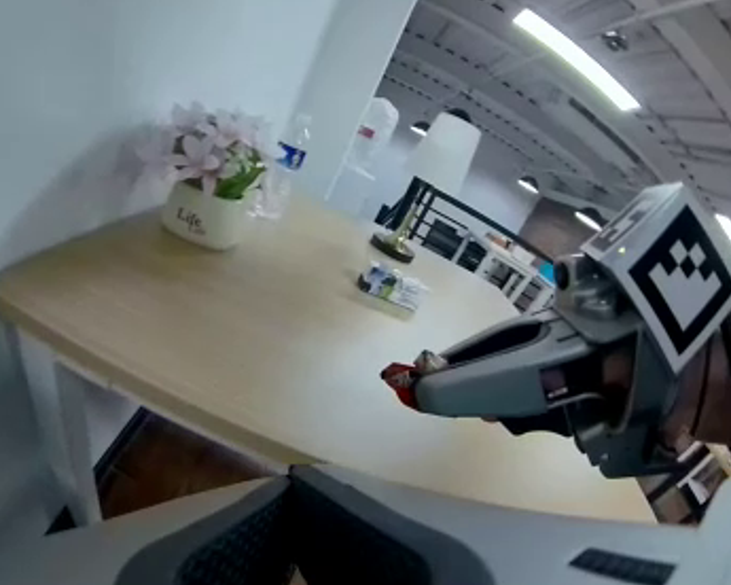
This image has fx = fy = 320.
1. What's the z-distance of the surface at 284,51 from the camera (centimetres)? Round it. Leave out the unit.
73
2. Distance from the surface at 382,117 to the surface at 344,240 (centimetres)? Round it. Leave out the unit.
151
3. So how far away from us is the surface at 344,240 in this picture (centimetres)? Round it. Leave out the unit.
78
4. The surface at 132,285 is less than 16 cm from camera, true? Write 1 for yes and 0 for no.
0
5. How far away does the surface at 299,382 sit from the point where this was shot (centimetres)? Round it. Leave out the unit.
29
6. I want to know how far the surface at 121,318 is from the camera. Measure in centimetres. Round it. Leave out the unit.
23
